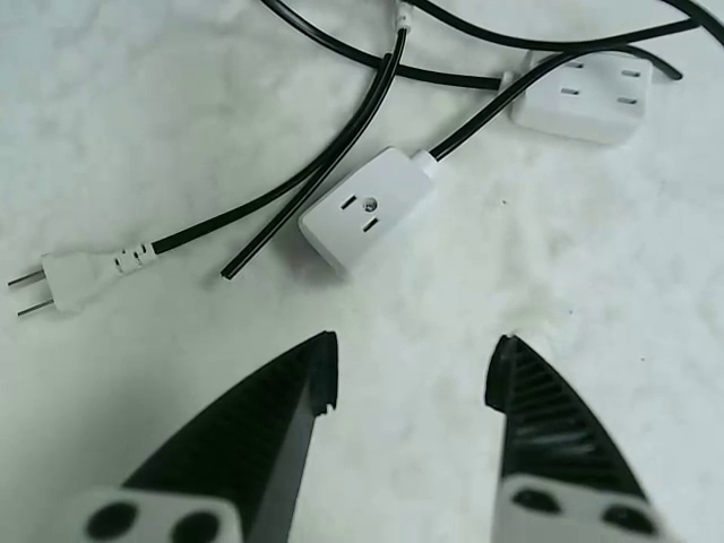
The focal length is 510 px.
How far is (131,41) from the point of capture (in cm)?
21.9

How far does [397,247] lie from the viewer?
0.205m

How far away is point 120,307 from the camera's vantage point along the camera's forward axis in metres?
0.198

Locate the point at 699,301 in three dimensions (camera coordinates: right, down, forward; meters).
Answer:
(0.130, 0.012, 0.203)

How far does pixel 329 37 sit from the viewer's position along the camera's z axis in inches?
8.53

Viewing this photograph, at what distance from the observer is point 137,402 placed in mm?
191

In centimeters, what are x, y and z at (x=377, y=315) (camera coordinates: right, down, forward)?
(0.2, 1.7, 19.9)

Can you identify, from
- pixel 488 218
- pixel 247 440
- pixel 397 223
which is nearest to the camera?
pixel 247 440

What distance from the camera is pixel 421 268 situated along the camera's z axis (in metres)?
0.203

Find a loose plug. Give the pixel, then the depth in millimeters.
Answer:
[68, 282], 193 millimeters

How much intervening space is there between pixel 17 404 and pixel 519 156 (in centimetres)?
21.8

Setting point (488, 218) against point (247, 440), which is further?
point (488, 218)

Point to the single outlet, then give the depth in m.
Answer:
[368, 206], 0.187 m

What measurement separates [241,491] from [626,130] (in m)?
0.191

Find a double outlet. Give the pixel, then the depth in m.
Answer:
(588, 93), 0.197 m

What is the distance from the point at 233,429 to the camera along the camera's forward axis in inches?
3.74

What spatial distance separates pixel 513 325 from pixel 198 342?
0.122 m

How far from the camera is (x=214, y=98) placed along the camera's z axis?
0.215 meters

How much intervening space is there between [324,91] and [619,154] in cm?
12.7

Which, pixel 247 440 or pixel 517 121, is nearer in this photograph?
pixel 247 440
